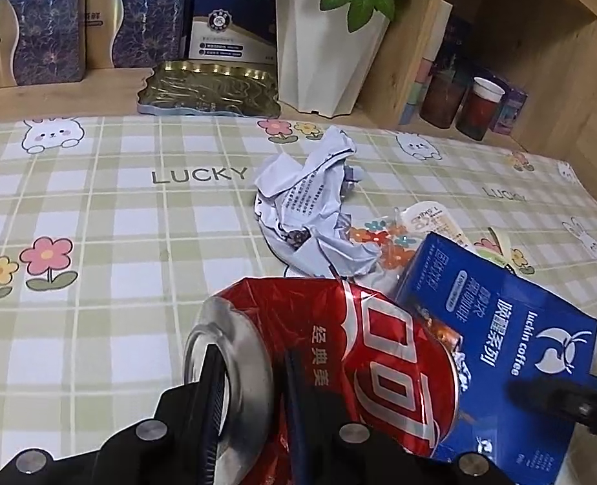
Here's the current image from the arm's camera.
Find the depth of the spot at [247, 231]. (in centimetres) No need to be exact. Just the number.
32

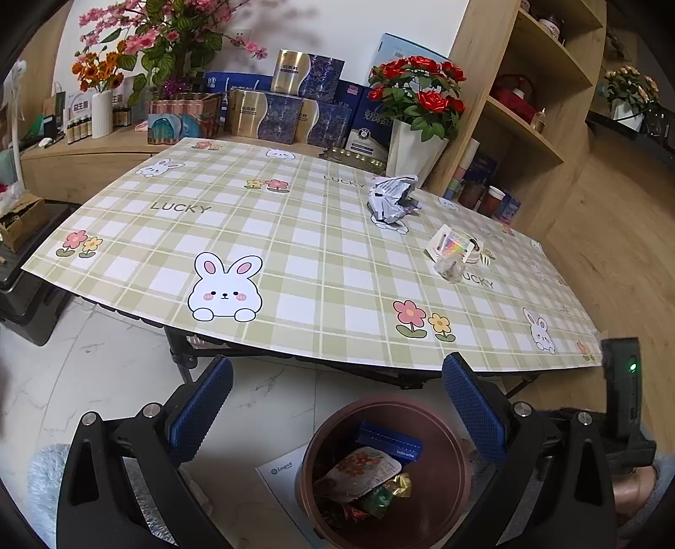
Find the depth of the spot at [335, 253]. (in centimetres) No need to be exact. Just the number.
33

